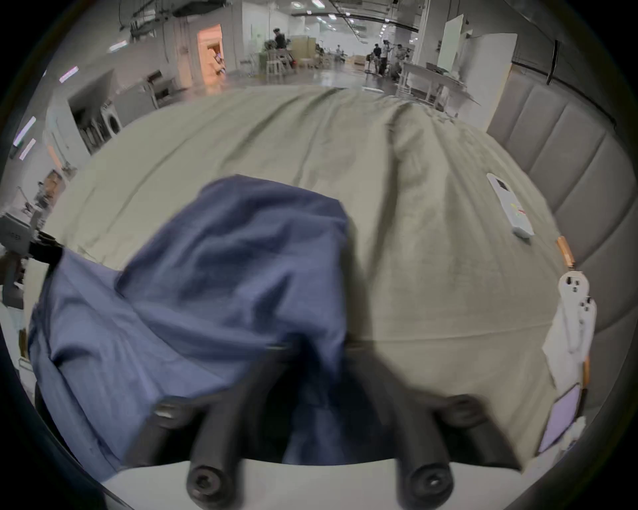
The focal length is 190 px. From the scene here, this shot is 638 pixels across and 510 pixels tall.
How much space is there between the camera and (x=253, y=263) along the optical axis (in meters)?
0.122

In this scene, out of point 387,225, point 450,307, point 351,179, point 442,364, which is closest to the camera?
point 442,364

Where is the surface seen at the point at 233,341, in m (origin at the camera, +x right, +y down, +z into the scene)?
(-0.050, 0.050, 0.095)

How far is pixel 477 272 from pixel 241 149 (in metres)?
0.303

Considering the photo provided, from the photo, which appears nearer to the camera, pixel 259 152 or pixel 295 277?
pixel 295 277

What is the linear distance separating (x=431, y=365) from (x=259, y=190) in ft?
0.594

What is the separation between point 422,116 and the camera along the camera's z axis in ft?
1.197

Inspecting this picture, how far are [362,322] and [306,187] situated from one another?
130 millimetres

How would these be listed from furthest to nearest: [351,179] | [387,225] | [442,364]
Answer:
[351,179], [387,225], [442,364]

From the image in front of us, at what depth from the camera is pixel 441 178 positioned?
200mm

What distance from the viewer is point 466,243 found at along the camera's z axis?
0.149m

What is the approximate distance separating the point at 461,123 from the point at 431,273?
2.242ft

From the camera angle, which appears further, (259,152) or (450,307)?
(259,152)

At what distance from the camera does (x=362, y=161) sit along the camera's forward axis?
0.662 feet

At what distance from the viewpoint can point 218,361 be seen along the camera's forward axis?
94 mm

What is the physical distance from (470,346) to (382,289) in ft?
0.285

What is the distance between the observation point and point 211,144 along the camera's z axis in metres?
0.227

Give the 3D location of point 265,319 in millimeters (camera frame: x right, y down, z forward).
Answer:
(-32, 38, 104)

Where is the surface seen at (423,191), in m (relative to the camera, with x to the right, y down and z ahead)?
(0.117, -0.071, 0.182)

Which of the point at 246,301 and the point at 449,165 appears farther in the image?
the point at 449,165

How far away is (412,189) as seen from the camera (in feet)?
0.597

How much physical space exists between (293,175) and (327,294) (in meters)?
0.134

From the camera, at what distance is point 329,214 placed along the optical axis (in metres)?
0.143
